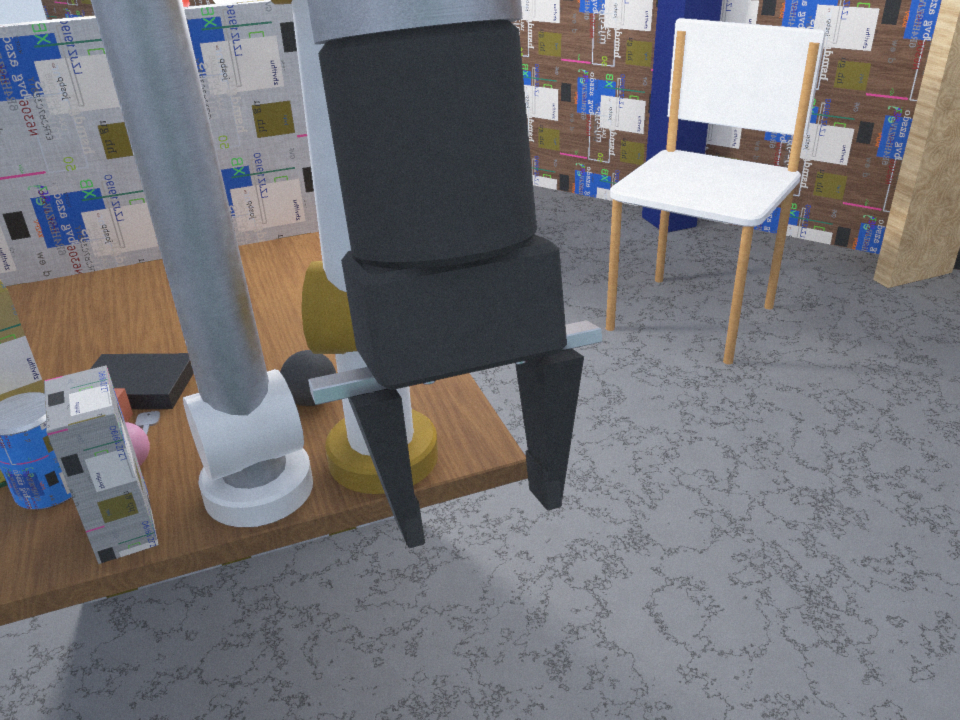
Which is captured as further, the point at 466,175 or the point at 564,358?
the point at 564,358

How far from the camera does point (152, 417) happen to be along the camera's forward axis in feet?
3.413

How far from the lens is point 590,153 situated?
345.6 cm

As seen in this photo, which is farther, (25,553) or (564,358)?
(25,553)

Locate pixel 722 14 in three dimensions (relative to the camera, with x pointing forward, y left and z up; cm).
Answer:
(291.0, -84.7, 120.7)

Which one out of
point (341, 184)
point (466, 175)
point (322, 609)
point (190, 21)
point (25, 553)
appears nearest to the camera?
point (466, 175)

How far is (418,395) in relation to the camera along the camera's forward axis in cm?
106.6

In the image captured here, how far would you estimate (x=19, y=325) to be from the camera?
0.969 meters

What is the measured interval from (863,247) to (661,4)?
1.129m

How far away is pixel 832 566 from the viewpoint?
1.760 m

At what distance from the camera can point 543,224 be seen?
332.1 cm

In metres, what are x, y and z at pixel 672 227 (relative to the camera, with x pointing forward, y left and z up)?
(3.205, -0.741, 0.510)

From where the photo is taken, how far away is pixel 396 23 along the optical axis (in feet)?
0.793

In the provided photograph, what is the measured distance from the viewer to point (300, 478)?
88.6 centimetres

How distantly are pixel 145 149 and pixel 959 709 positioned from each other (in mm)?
1580

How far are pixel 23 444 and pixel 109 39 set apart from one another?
1.409 feet

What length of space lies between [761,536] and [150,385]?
134.9 cm
